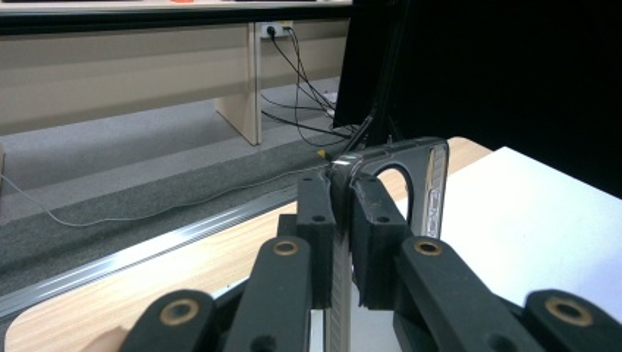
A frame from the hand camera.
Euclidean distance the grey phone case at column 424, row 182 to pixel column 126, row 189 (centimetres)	161.1
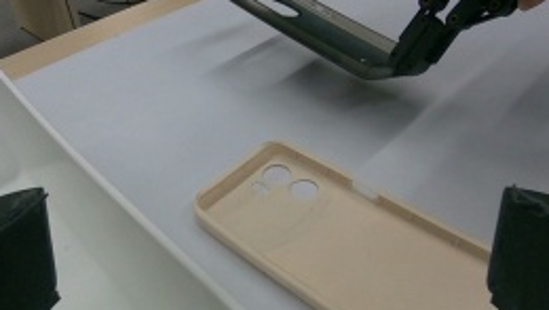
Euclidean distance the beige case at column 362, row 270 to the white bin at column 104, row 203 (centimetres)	13.8
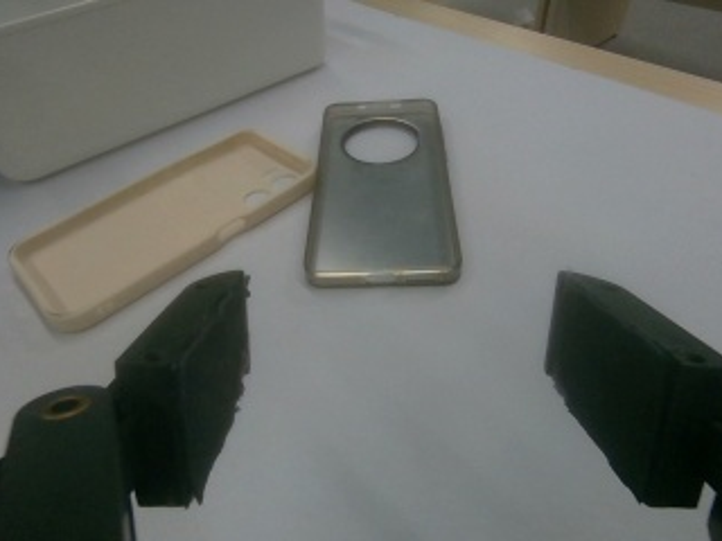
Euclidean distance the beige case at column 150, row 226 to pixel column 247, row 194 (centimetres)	5.9
